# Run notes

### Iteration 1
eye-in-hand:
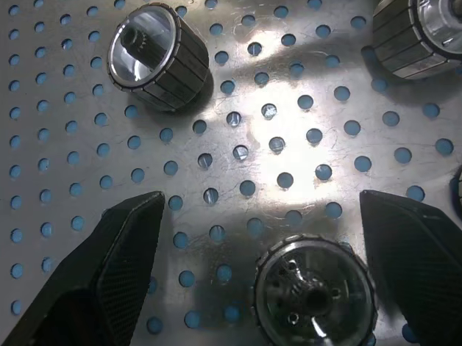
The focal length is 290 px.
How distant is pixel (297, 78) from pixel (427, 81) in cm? 4.9cm
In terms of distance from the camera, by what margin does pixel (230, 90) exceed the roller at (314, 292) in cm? 3.3cm

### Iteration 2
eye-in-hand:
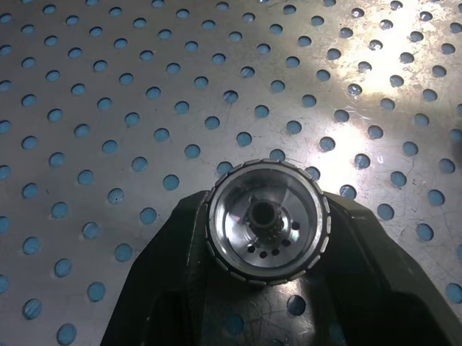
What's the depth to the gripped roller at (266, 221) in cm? 8.9cm
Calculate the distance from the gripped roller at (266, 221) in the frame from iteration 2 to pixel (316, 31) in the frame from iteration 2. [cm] 11.1cm
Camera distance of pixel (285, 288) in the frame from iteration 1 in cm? 8.9cm
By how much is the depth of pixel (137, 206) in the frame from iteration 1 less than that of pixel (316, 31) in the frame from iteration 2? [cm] 6.2cm
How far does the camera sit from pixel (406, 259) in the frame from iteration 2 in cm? 6.6cm
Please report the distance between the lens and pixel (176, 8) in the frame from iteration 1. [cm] 13.1cm
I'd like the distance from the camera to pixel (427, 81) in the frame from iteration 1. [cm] 10.8cm
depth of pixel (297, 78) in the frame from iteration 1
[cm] 11.5cm
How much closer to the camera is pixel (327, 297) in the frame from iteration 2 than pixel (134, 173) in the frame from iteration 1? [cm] 2.1cm
